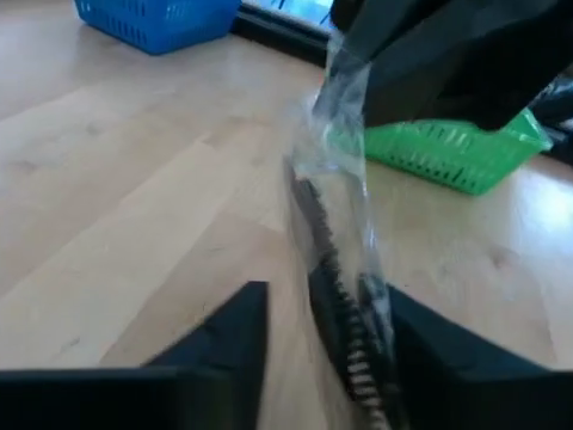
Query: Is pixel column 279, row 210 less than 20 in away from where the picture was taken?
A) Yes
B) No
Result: A) Yes
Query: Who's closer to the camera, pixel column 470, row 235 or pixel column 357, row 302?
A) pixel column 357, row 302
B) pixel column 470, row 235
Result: A) pixel column 357, row 302
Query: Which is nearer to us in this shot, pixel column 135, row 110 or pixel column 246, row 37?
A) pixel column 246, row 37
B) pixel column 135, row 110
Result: B) pixel column 135, row 110
